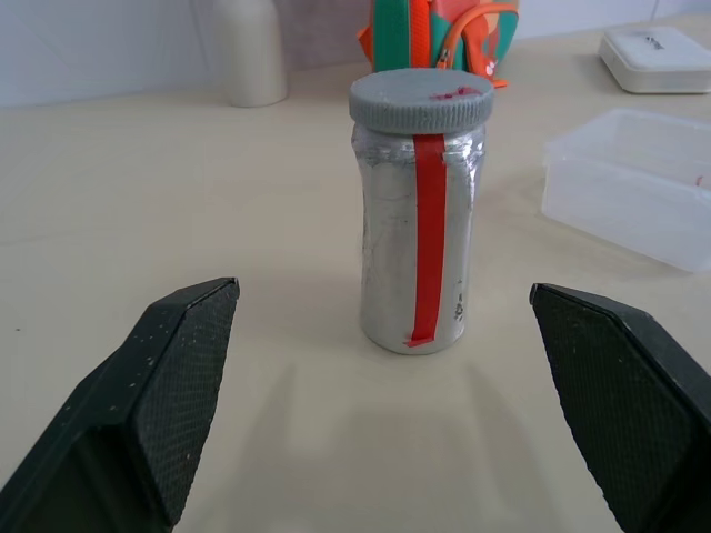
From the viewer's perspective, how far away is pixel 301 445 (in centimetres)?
15.7

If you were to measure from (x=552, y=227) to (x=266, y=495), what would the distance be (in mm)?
221

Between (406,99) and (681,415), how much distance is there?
0.373 ft

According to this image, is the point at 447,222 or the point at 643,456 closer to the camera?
the point at 643,456

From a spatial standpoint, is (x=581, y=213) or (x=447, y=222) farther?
(x=581, y=213)

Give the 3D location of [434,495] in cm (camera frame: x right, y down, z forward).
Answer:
(2.5, 7.4, 14.1)

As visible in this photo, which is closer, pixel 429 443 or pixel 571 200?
pixel 429 443

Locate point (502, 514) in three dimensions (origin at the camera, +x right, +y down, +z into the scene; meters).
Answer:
(0.045, 0.077, 0.134)

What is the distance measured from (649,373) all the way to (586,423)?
2.0cm

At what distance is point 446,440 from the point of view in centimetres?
15.7

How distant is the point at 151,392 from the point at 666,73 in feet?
1.896

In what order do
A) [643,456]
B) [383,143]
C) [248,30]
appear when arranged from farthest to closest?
[248,30] > [383,143] > [643,456]

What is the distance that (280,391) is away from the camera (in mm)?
178

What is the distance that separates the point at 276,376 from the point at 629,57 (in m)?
0.530

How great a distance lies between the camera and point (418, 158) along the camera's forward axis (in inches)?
5.64

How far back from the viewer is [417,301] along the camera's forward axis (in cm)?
17.4

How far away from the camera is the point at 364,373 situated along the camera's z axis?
7.23 inches

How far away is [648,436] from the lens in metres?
0.064

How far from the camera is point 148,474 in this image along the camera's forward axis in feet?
0.199

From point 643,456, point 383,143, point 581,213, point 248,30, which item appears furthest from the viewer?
point 248,30

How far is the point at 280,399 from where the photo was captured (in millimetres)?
175

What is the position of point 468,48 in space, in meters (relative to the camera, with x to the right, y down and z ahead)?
(0.118, -0.232, 0.460)

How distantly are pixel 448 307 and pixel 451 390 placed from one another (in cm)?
3.3
